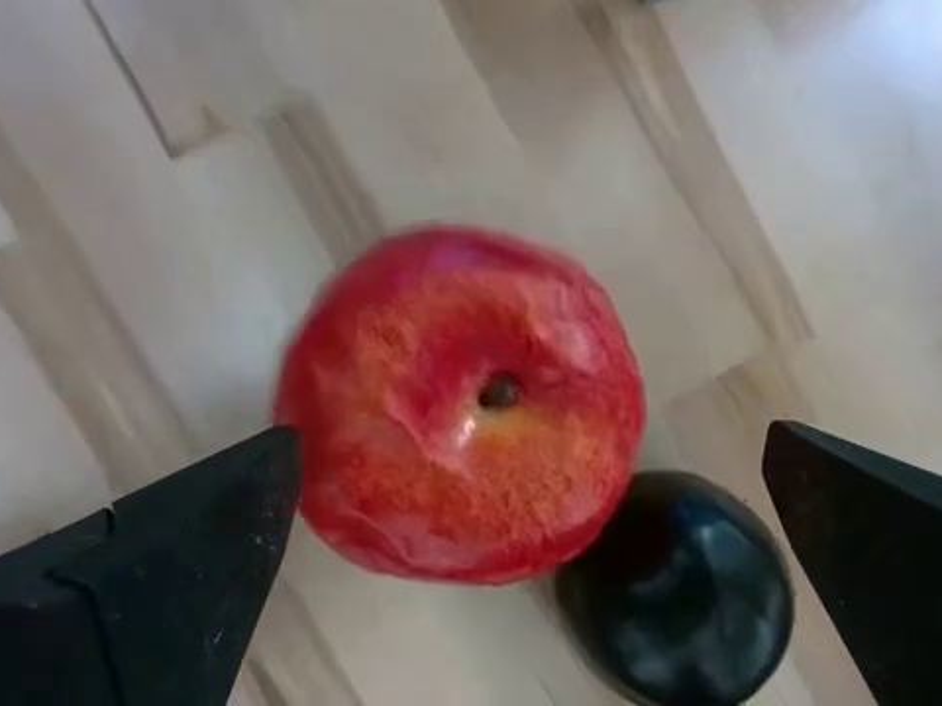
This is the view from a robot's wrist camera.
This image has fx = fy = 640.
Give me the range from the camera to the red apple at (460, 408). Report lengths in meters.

0.11

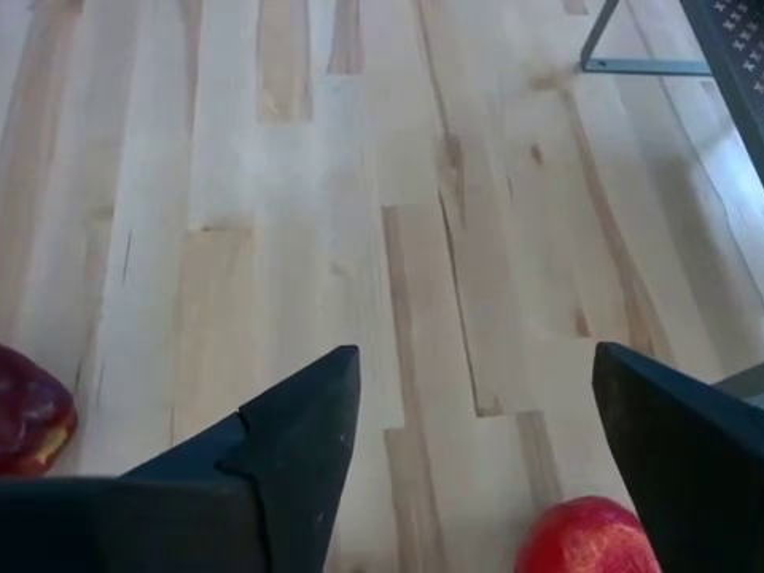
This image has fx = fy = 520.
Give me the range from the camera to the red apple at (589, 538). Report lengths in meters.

0.24

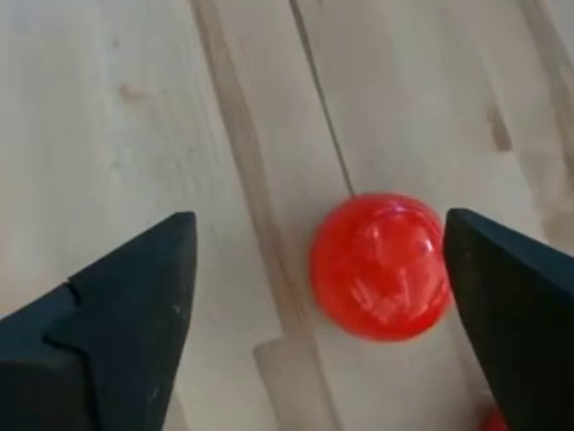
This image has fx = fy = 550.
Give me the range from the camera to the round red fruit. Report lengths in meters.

0.19

